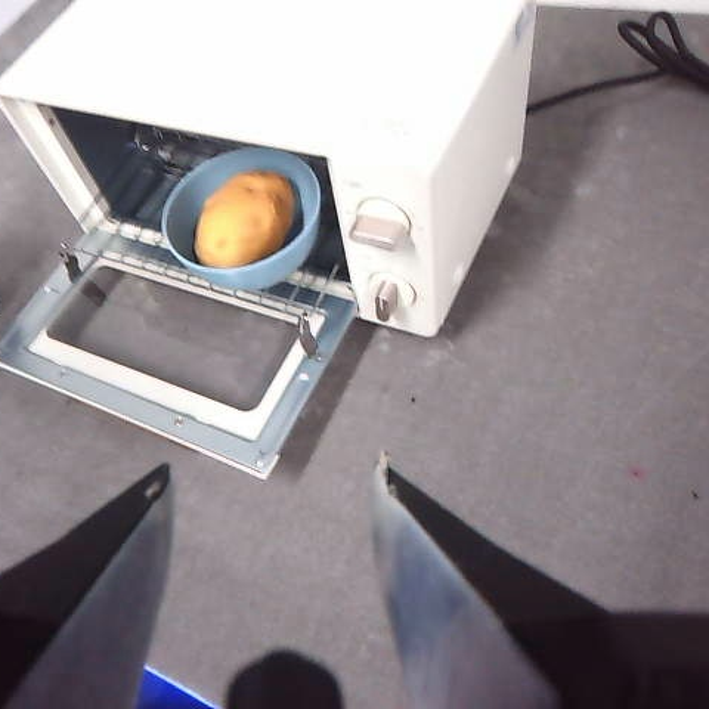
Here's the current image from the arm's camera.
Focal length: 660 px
(1) How far am I from the potato at (247, 217), measured at the fingertips in millimetres?
Solution: 363mm.
(2) The blue bowl at (188, 198), left or right of the fingertips, and how much in millimetres?
Solution: Left: 65mm.
(3) Is the blue bowl at (188, 198) still farther away than 800mm along the line the tool tip is pointing?
Solution: No.
